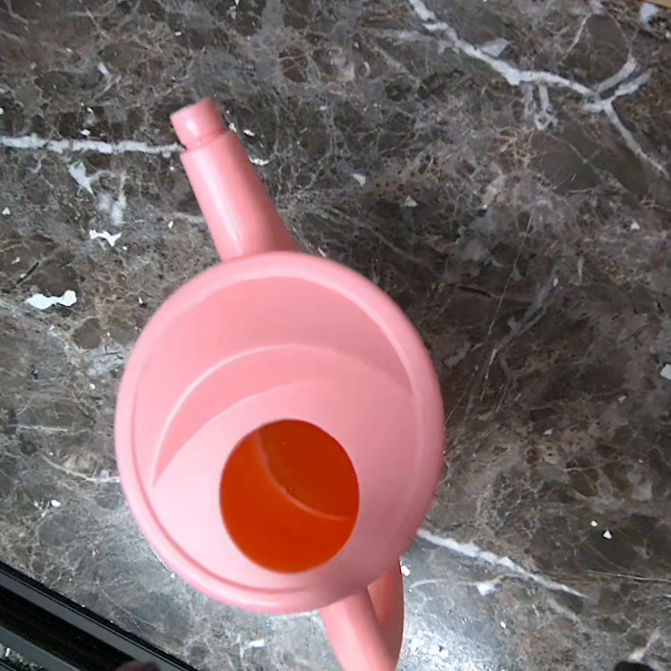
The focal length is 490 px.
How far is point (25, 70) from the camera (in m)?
0.276
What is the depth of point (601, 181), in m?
0.242
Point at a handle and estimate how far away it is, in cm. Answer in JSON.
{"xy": [241, 214], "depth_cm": 15.8}
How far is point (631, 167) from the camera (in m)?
0.240
